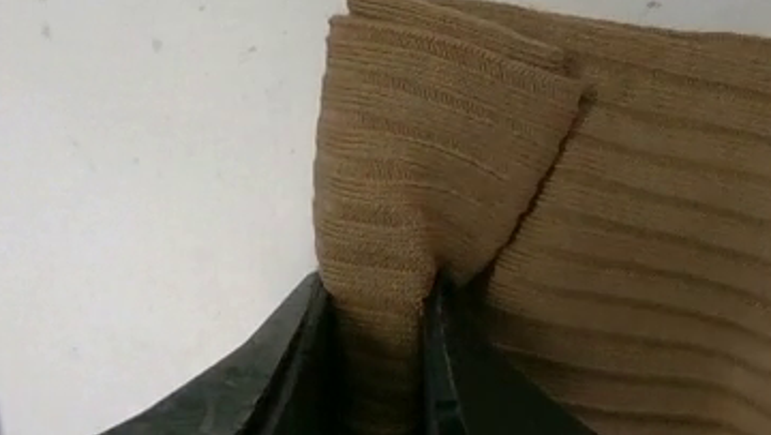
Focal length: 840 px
* **the tan sock seen at (746, 238) L-R distance from jaws:** 57 millimetres right.
